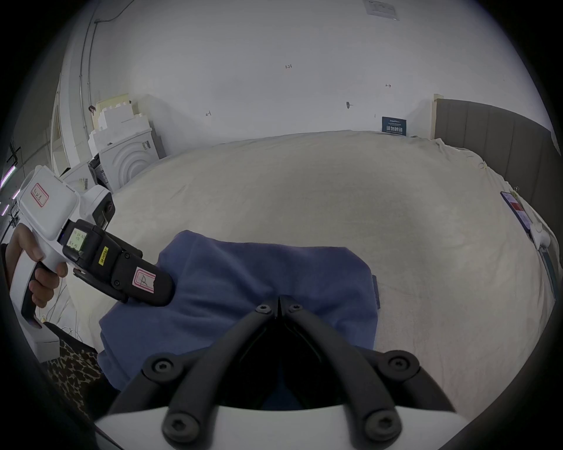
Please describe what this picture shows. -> A wide-angle view shows a dark gripper in front of a piece of blue fabric on a bed covered with a pale sheet, while a hand at the left holds a white and black handheld device.
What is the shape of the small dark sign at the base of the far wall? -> The sign is rectangular.
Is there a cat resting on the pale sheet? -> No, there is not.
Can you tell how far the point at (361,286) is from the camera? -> The point at (361,286) sits about 11.4 centimeters away.
